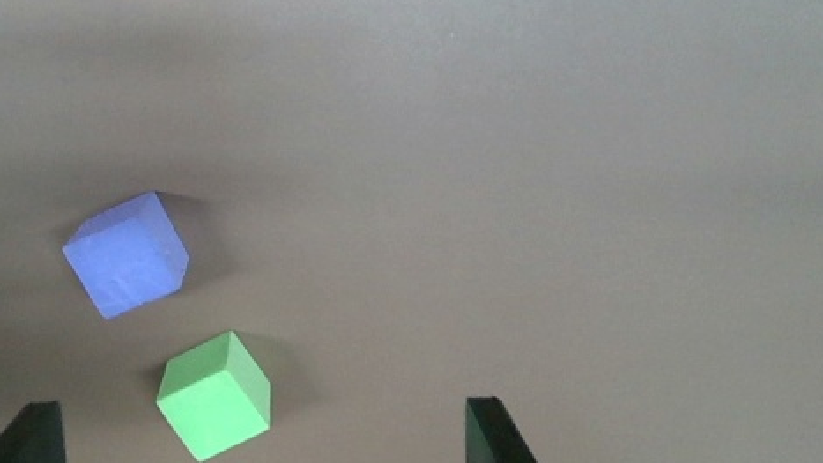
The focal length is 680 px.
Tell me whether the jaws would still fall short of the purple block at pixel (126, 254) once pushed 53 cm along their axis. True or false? false
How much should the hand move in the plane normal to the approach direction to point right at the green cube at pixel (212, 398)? 58 mm left and 148 mm down
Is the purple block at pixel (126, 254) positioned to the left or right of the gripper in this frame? left
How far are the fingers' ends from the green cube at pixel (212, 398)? approx. 347 mm
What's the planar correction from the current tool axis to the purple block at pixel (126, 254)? 112 mm left and 38 mm down
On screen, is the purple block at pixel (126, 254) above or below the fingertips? above
